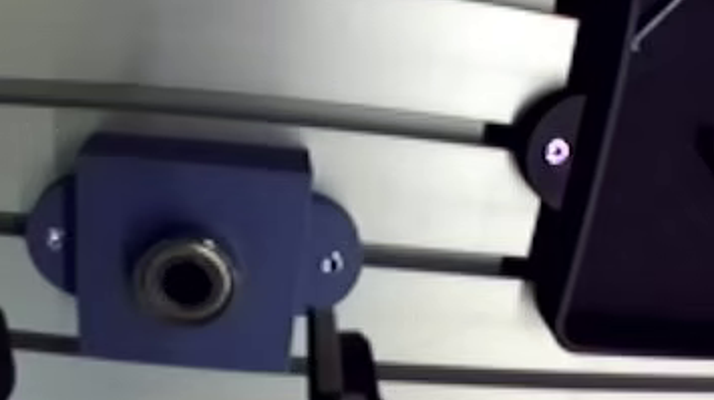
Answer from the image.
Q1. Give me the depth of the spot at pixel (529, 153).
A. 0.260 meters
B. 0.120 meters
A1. A. 0.260 meters

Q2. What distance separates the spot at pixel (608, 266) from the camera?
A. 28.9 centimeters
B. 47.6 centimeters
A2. A. 28.9 centimeters

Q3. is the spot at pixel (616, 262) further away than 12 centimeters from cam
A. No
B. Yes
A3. B. Yes

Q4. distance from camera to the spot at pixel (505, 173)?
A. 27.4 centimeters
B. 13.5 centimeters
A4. A. 27.4 centimeters

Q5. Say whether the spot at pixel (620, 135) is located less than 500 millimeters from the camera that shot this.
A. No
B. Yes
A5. B. Yes

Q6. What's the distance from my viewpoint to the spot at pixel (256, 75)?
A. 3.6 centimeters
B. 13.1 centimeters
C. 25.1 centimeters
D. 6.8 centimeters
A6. C. 25.1 centimeters

